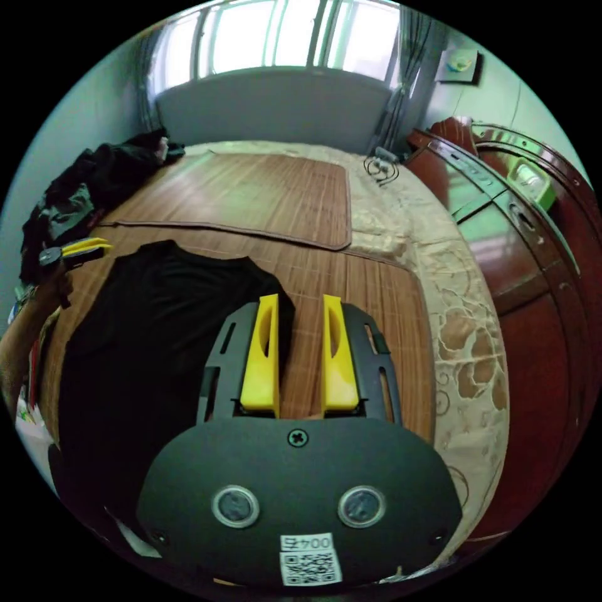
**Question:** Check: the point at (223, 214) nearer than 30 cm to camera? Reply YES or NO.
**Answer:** NO

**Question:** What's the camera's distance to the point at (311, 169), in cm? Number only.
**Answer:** 76.9

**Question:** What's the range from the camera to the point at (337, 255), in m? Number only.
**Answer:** 0.488

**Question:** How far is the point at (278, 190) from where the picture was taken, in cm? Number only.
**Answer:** 61.6

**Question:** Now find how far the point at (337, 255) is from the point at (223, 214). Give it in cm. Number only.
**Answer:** 40.4

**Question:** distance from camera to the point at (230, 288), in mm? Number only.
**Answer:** 385

